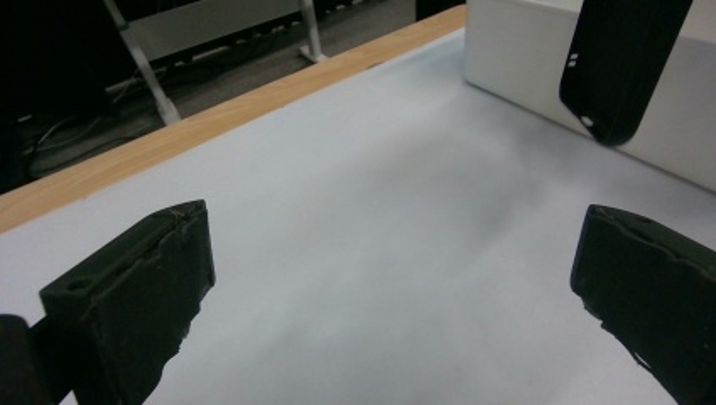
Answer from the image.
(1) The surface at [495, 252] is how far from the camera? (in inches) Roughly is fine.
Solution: 9 inches
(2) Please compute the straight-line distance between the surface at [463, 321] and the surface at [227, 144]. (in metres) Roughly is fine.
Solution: 0.26 metres
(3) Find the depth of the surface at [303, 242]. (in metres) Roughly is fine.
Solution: 0.26 metres
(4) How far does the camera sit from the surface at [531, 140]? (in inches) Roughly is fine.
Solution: 12 inches
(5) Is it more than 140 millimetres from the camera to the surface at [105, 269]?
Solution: no
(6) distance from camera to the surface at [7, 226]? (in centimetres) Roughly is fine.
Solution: 32 centimetres
